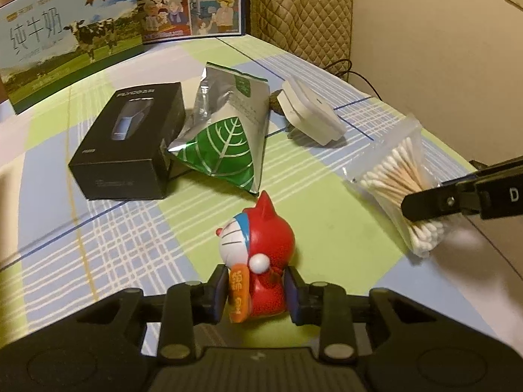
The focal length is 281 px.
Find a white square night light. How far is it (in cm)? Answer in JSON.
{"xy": [310, 112], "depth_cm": 23.0}
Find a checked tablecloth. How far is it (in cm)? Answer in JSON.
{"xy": [115, 236], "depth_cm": 20.1}
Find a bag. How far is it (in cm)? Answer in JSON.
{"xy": [392, 176], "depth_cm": 18.3}
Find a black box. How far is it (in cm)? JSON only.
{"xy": [130, 142], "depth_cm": 20.5}
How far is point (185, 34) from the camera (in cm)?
47.4
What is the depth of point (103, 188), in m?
0.211
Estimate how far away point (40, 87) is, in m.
0.340
